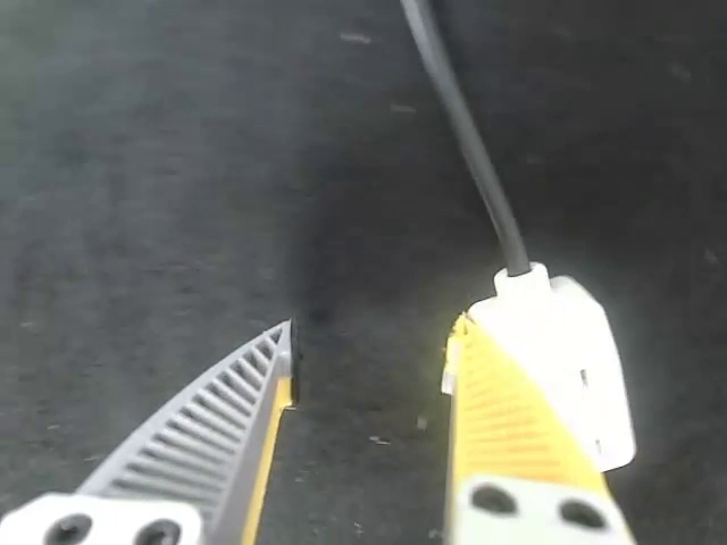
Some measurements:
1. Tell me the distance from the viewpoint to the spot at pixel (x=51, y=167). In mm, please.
From the viewpoint of this photo, the spot at pixel (x=51, y=167) is 114 millimetres away.
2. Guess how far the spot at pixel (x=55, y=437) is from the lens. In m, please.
The camera sees the spot at pixel (x=55, y=437) at a depth of 0.146 metres.
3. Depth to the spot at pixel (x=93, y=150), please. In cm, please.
The spot at pixel (x=93, y=150) has a depth from the camera of 11.3 centimetres.
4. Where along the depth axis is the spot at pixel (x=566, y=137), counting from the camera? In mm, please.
The spot at pixel (x=566, y=137) appears at a camera distance of 115 millimetres.
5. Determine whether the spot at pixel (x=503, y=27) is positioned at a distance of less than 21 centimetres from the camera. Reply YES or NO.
YES
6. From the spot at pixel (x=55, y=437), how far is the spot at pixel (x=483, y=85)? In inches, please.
The 3D distance between the spot at pixel (x=55, y=437) and the spot at pixel (x=483, y=85) comes to 5.7 inches.
